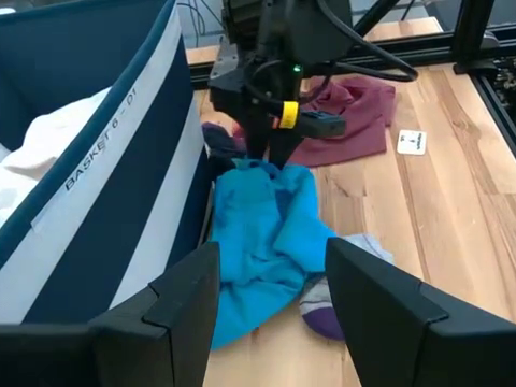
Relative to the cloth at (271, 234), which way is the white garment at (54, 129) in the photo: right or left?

left

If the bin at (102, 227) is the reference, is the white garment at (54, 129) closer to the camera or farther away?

farther

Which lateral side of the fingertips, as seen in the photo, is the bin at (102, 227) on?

left

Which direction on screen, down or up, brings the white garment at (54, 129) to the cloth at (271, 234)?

down

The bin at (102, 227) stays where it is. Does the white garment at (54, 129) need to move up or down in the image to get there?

down

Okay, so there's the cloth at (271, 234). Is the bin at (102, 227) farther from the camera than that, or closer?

closer

